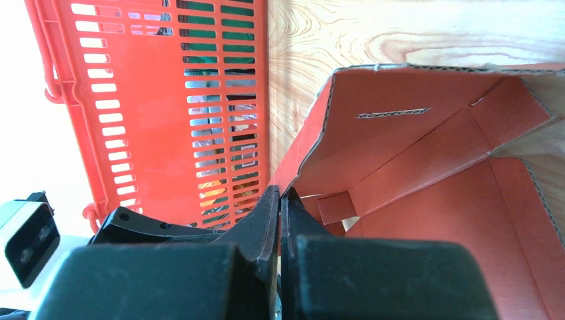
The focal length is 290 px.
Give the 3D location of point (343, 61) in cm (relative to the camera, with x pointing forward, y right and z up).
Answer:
(21.9, 4.9, 7.4)

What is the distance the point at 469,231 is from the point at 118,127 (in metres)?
0.35

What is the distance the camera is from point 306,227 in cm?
8.9

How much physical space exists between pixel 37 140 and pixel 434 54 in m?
1.32

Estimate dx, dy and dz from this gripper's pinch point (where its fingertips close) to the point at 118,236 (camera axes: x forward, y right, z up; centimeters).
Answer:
(7.3, -12.0, -4.3)

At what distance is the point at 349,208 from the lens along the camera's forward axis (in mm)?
219

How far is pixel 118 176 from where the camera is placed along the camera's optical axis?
0.35 m

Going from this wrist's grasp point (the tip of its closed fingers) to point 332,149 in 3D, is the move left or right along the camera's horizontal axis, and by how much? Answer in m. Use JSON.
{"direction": "right", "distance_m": 0.029}

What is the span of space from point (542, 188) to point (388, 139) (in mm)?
58

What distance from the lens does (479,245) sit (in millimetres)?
122

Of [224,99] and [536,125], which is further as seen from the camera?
[224,99]

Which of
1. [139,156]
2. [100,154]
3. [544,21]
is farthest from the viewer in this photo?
[139,156]

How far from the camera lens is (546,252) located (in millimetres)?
102

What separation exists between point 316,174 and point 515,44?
0.334 ft

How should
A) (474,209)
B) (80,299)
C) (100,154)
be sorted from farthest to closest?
(100,154) → (474,209) → (80,299)

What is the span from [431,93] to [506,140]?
1.72 inches

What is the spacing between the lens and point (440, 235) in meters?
0.14

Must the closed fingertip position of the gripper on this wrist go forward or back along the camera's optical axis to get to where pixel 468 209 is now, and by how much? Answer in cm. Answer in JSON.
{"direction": "back", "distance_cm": 2.2}

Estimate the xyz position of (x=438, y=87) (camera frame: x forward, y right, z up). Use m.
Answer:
(0.092, 0.052, 0.023)

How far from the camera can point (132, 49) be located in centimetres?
31.1

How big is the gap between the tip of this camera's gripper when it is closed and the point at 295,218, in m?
0.05

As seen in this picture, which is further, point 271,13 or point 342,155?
point 271,13

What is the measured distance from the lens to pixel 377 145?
13.6cm

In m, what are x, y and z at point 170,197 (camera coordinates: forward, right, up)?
(0.391, -0.149, -0.053)

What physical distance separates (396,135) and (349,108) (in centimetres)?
4.6

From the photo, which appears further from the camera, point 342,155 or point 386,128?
point 342,155

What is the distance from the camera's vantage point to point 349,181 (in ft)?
0.64
